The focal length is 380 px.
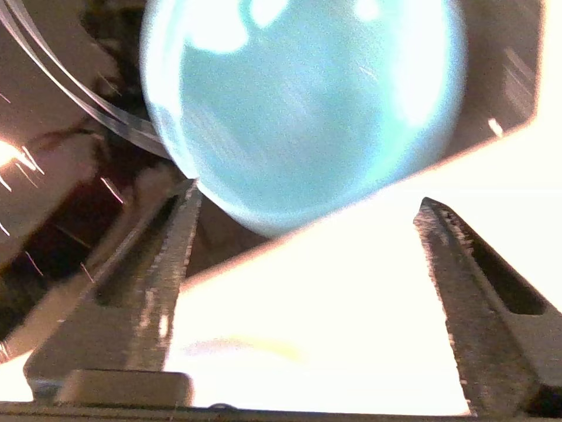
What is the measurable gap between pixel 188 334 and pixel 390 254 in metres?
0.15

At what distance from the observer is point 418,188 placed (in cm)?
26.0

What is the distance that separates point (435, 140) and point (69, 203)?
221mm

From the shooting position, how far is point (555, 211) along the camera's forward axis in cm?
32.3

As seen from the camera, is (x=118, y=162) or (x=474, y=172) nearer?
(x=118, y=162)

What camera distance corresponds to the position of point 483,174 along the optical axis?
27.8cm

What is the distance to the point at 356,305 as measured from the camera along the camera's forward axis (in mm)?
279

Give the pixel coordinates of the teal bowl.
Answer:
(301, 105)

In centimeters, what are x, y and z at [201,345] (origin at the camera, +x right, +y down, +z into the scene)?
(-4.9, 8.2, 23.1)

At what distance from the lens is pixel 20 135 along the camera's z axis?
177 millimetres

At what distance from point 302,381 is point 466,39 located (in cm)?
25.4

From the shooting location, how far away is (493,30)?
23.8 cm

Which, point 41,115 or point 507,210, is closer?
point 41,115

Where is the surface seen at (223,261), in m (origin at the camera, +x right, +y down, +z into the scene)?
(-0.034, 0.030, 0.223)

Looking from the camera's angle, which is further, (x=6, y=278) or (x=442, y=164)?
(x=442, y=164)

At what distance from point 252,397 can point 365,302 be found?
0.347ft

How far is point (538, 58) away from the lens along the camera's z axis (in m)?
0.26

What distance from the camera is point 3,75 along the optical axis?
171 millimetres
